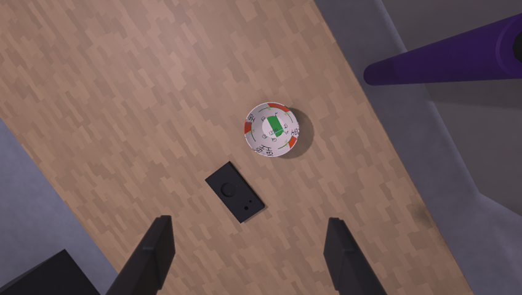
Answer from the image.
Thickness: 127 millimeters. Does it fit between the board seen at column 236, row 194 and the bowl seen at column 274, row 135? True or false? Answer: False
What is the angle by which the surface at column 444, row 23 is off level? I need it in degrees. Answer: 90
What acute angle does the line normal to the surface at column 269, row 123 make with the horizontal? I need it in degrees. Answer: 90
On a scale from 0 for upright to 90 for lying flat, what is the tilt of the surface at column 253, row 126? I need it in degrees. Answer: 36
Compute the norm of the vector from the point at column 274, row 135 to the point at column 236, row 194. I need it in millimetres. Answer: 130
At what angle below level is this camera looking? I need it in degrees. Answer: 75
